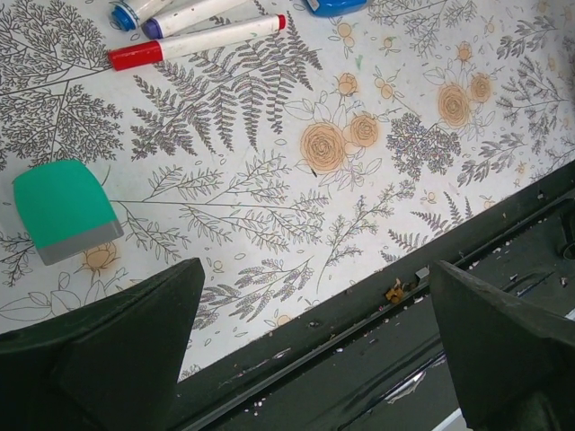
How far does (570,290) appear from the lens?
415 mm

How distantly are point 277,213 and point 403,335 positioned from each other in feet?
0.527

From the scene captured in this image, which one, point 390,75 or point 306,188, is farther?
point 390,75

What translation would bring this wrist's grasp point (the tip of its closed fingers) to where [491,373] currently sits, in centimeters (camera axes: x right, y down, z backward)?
(4.0, 1.9, 5.8)

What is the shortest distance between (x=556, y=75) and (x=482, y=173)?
0.546ft

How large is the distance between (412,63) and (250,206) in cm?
19.7

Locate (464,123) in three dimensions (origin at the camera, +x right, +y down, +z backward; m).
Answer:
(0.171, -0.089, -0.359)

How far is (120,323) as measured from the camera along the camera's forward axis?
0.301ft

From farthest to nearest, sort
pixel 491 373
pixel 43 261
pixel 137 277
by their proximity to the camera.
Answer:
pixel 137 277
pixel 43 261
pixel 491 373

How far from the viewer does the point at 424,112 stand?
0.342 m

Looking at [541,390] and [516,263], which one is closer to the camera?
[541,390]

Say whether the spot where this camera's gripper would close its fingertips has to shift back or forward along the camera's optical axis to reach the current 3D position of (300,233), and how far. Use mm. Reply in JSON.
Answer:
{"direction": "forward", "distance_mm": 150}

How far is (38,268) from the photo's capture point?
0.784 feet

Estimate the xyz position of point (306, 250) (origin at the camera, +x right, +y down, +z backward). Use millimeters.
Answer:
(16, 27, -301)

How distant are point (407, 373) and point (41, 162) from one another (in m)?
0.320

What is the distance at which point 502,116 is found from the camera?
379 millimetres

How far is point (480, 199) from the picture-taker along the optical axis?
36.8 centimetres

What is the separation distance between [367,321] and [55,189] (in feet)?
0.820

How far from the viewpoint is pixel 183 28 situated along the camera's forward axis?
26.4 cm

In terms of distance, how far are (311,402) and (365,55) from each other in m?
0.286

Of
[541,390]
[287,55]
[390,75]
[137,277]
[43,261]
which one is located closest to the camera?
[541,390]

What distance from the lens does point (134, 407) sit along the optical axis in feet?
0.323

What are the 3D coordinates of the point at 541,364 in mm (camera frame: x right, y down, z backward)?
(49, 29, -70)

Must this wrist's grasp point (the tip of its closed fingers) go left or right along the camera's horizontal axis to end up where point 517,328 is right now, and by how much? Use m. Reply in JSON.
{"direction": "right", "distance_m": 0.039}

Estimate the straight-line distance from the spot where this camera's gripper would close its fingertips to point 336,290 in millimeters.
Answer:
169

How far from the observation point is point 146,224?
10.24 inches

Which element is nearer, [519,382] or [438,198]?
[519,382]
